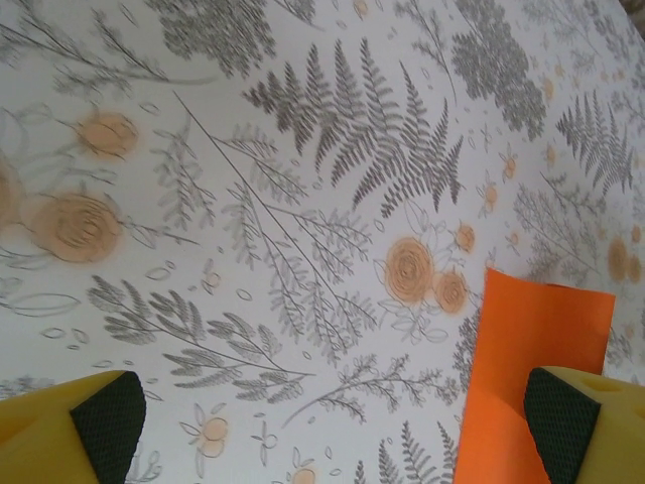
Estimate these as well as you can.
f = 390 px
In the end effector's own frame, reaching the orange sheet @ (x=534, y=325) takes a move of 14.9 cm to the right, 10.6 cm down and 16.0 cm forward.
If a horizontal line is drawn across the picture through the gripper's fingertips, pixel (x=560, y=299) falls above it.
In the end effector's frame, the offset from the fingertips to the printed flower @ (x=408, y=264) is 4.9 cm to the right, 4.7 cm down and 14.4 cm forward.
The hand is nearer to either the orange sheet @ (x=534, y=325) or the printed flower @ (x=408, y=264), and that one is the printed flower.
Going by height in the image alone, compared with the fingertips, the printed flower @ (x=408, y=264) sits higher.
